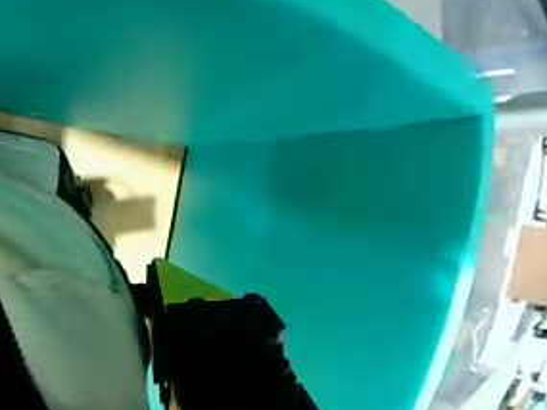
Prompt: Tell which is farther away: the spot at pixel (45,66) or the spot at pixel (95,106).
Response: the spot at pixel (95,106)

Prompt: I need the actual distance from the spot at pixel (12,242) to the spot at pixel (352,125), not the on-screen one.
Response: ~8.6 centimetres

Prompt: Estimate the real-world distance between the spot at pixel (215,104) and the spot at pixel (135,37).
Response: ~4.0 centimetres

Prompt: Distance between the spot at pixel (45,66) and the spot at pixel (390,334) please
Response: ~10.3 centimetres

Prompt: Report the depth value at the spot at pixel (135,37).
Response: ~5.3 centimetres

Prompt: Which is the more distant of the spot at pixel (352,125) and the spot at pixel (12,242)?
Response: the spot at pixel (352,125)

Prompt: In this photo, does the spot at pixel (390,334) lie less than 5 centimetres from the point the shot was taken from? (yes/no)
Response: no

